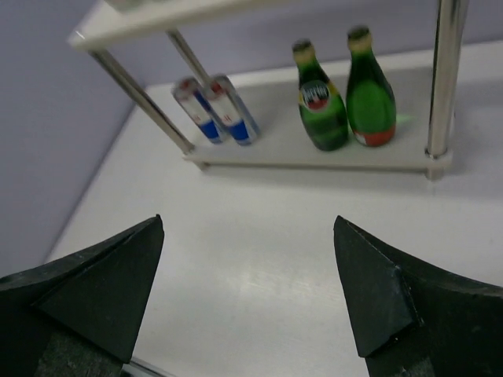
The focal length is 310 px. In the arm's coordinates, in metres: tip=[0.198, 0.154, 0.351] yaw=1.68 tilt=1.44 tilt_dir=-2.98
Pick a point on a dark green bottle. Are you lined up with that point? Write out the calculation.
Dark green bottle: at (371, 104)
Spot straight below the gripper: (358, 324)
Offset right in the image: about 0.080 m
Offset up in the image: about 0.251 m
Image right, in the arm's axes = (cos(yaw), sin(yaw)) = (cos(1.68), sin(1.68)) = (-0.109, 0.994)
Image up, in the arm's axes = (-sin(yaw), cos(yaw)) = (-0.994, -0.109)
Move = offset right * image right + offset up * image up = 0.080 * (-0.109, 0.994) + 0.251 * (-0.994, -0.109) = (-0.258, 0.052) m
New position = tip + move = (0.198, 0.154) + (-0.258, 0.052) = (-0.060, 0.206) m
Length of the move = sqrt((-0.258)^2 + 0.052^2) = 0.263 m
Lined up (within 0.02 m)? 0.263 >= 0.02, so no
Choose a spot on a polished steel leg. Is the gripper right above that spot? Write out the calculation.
Polished steel leg: at (453, 11)
Spot straight below the gripper: (358, 324)
Offset right in the image: about 0.157 m
Offset up in the image: about 0.213 m
Image right, in the arm's axes = (cos(yaw), sin(yaw)) = (cos(1.68), sin(1.68)) = (-0.109, 0.994)
Image up, in the arm's axes = (-sin(yaw), cos(yaw)) = (-0.994, -0.109)
Move = offset right * image right + offset up * image up = 0.157 * (-0.109, 0.994) + 0.213 * (-0.994, -0.109) = (-0.229, 0.133) m
New position = tip + move = (0.198, 0.154) + (-0.229, 0.133) = (-0.031, 0.287) m
Length of the move = sqrt((-0.229)^2 + 0.133^2) = 0.265 m
Lined up (within 0.02 m)? 0.265 >= 0.02, so no
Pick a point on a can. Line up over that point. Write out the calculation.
Can: at (187, 90)
Spot straight below the gripper: (358, 324)
Offset right in the image: about -0.202 m
Offset up in the image: about 0.359 m
Image right, in the arm's axes = (cos(yaw), sin(yaw)) = (cos(1.68), sin(1.68)) = (-0.109, 0.994)
Image up, in the arm's axes = (-sin(yaw), cos(yaw)) = (-0.994, -0.109)
Move = offset right * image right + offset up * image up = -0.202 * (-0.109, 0.994) + 0.359 * (-0.994, -0.109) = (-0.335, -0.240) m
New position = tip + move = (0.198, 0.154) + (-0.335, -0.240) = (-0.137, -0.086) m
Length of the move = sqrt((-0.335)^2 + (-0.240)^2) = 0.412 m
Lined up before the move (within 0.02 m)? 0.412 >= 0.02, so no
